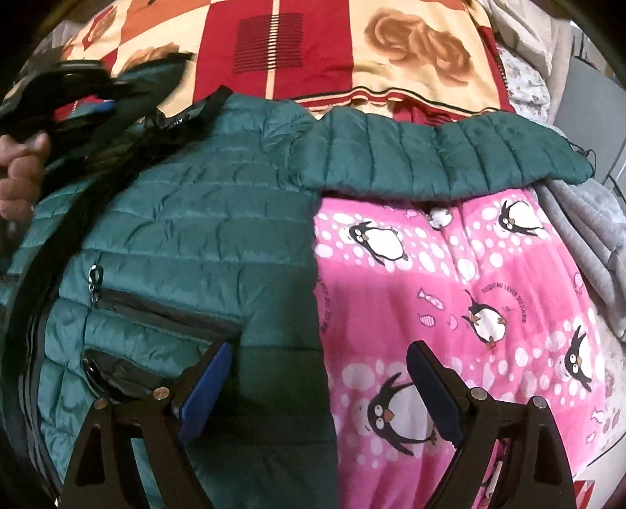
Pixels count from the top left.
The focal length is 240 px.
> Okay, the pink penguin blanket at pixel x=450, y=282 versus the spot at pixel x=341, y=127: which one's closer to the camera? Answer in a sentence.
Looking at the pink penguin blanket at pixel x=450, y=282 and the spot at pixel x=341, y=127, the camera sits closer to the pink penguin blanket at pixel x=450, y=282.
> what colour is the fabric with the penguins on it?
pink, with white spots
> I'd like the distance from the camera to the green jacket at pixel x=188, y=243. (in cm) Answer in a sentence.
The z-distance from the camera to the green jacket at pixel x=188, y=243 is 14.7 centimeters.
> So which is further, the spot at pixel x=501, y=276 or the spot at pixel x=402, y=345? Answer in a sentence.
Comparing the spot at pixel x=402, y=345 and the spot at pixel x=501, y=276, the more distant object is the spot at pixel x=501, y=276.
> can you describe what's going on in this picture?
a gripper is held over a green quilted jacket spread out on top of a pink penguin-print cloth and a red and cream rose-patterned one, with a hand visible at the left edge.
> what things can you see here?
a green quilted jacket, a pink penguin-print cloth, a rose-patterned cloth, some grey fabric, part of a hand and two black gripper jaws.
